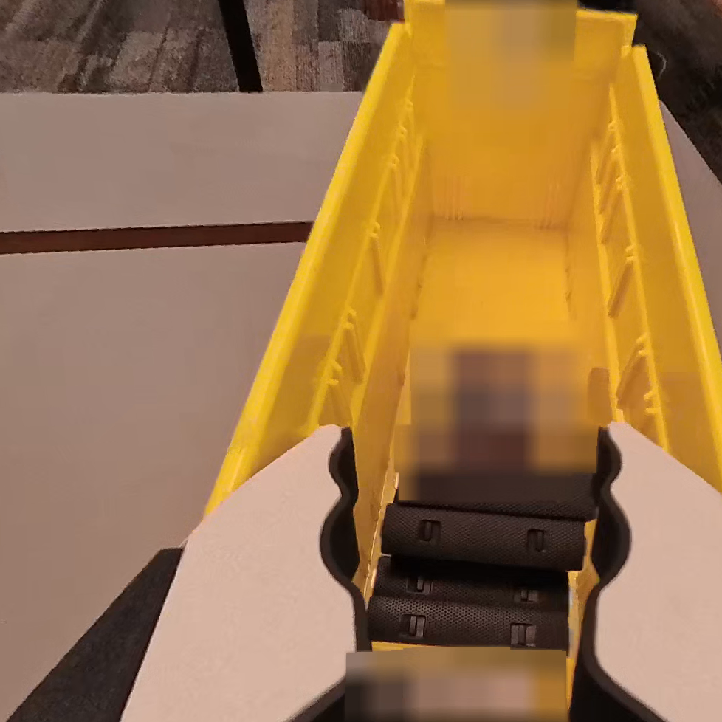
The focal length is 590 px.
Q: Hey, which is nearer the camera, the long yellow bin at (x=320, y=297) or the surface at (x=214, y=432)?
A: Pretty sure it's the long yellow bin at (x=320, y=297).
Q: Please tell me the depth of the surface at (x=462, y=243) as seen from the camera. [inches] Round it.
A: 13 in, roughly.
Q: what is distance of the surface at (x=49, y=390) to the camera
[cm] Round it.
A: Maybe 29 cm.
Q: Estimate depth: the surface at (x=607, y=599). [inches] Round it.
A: Approximately 3 in.
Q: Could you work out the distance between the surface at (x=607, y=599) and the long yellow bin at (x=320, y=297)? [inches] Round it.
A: 5 in or so.
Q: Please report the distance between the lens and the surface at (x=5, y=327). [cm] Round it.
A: I'd say 32 cm.
